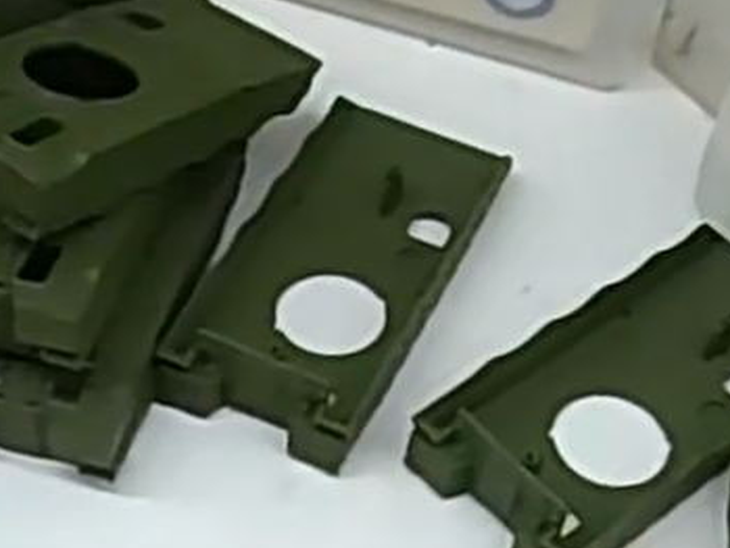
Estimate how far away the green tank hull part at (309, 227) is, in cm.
37.0
